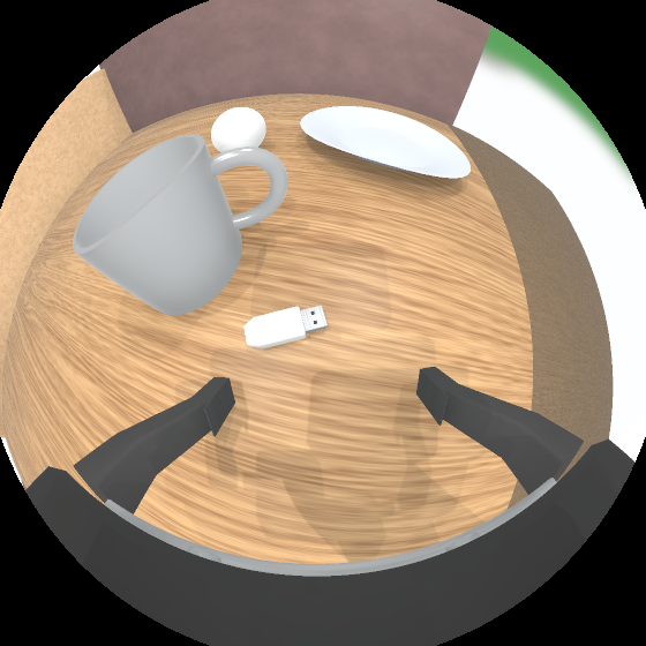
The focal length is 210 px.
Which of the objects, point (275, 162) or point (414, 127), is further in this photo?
point (414, 127)

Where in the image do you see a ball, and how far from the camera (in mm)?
(238, 129), 127 mm

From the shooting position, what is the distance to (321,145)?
179mm

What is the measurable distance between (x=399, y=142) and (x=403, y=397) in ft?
0.946

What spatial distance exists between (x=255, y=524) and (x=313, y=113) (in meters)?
0.392

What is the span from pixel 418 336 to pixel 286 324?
0.076 metres

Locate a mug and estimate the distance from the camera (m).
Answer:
[174,224], 0.065 m

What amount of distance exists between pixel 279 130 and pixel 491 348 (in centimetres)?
33.1

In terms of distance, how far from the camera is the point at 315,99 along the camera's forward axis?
257mm

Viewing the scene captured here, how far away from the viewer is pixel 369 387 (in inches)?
4.25

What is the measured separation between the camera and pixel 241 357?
0.110m

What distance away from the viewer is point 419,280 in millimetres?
129

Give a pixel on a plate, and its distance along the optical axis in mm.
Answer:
(387, 140), 189 mm

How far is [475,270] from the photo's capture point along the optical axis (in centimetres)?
13.6

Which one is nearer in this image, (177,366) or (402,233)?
(177,366)

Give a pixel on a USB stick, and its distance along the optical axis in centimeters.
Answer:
[284, 327], 10.5 centimeters

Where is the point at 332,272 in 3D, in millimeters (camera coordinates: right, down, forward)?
(6, -31, 127)

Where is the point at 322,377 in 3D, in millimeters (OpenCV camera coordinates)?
(0, 29, 109)

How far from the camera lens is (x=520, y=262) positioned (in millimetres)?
1138

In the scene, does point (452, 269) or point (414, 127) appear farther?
point (414, 127)

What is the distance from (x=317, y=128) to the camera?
0.561 ft
